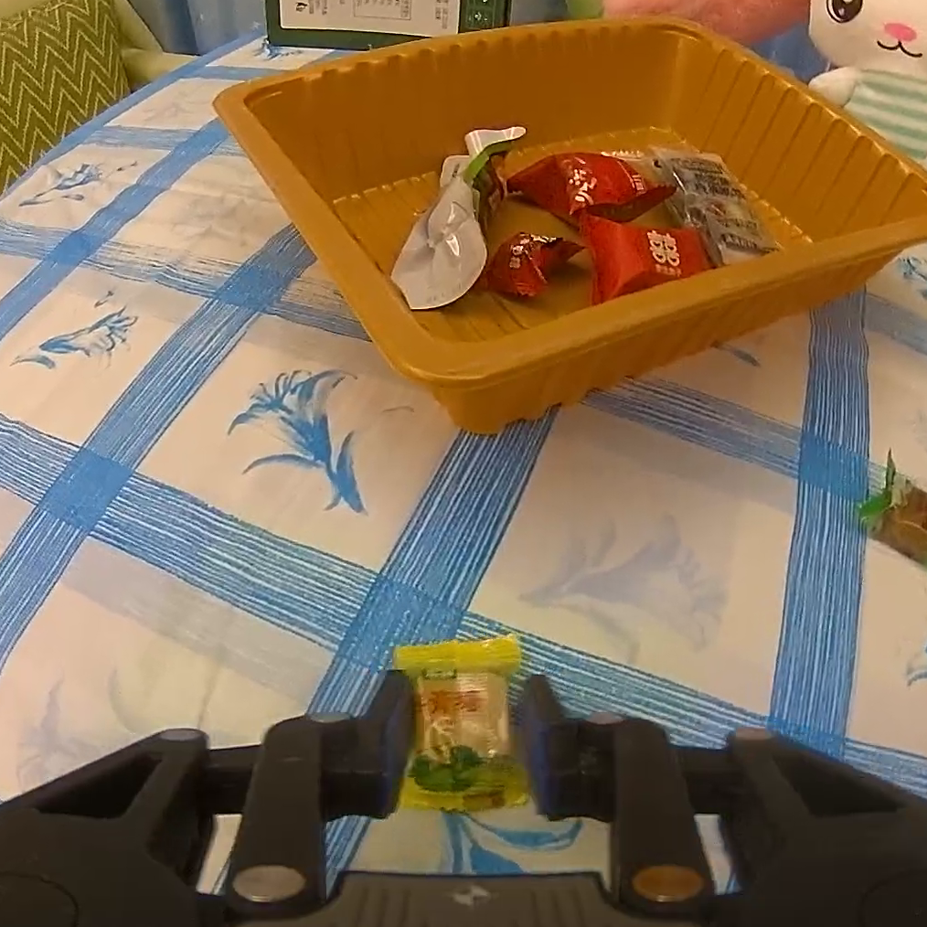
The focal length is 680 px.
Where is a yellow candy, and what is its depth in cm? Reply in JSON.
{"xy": [459, 735], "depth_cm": 14.3}
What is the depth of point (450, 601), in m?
0.189
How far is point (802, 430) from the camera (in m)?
0.230
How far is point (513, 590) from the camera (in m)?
0.192
